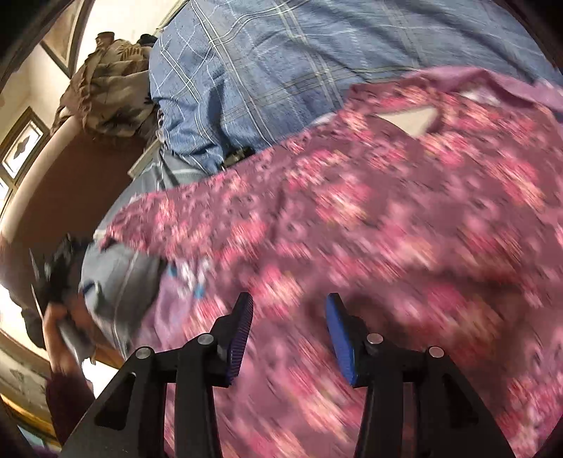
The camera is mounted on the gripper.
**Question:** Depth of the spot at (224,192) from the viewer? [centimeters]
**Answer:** 35.1cm.

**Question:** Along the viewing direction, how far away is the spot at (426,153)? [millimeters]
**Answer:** 159mm.

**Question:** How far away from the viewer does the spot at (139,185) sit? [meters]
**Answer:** 0.459m.

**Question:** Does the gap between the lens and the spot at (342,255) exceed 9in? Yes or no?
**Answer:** No.

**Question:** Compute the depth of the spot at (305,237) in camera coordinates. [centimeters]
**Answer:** 18.9cm.

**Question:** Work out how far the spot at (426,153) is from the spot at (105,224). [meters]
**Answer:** 0.660m.

